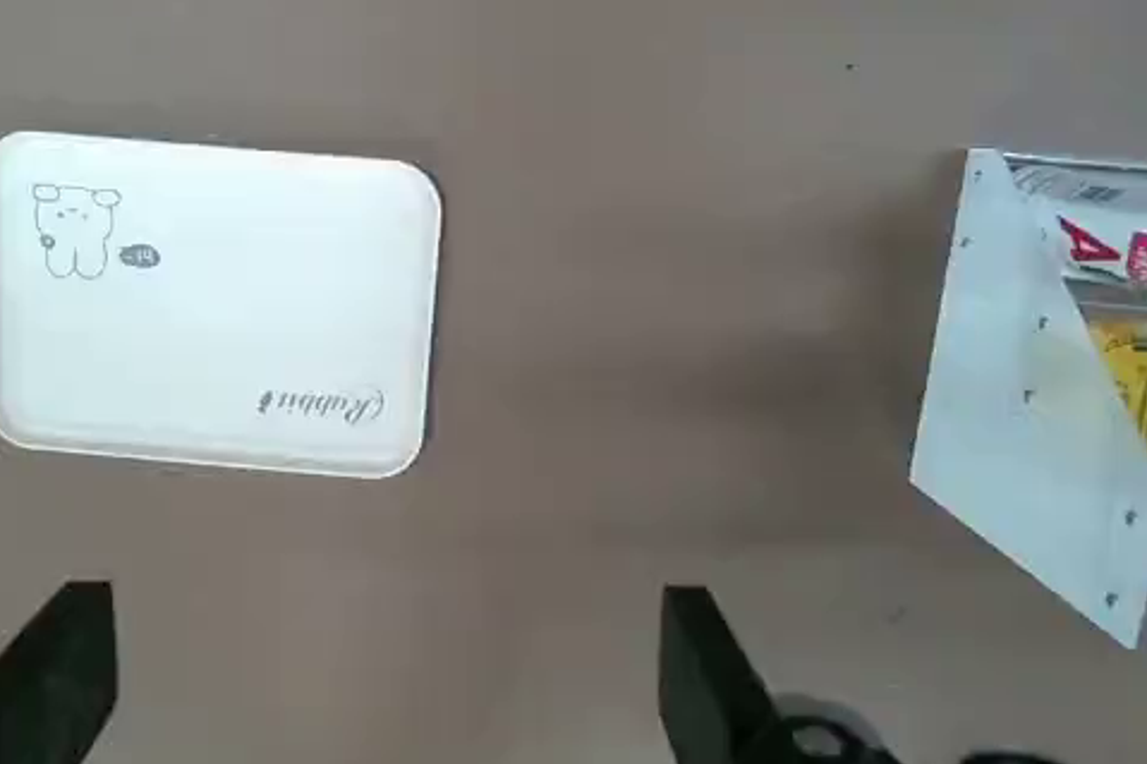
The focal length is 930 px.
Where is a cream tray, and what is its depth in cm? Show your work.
Location: (211, 305)
Edge pixels: (191, 463), (216, 148)
Apparent size = √((216 − 191)² + (463 − 148)²) = 316 px
Actual size ≈ 22.2 cm
Depth = focal length × actual size / apparent size = 930 × 22.2 / 316 = 65.3 cm
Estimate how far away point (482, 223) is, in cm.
63.0
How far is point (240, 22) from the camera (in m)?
0.61
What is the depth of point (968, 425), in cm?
59.6
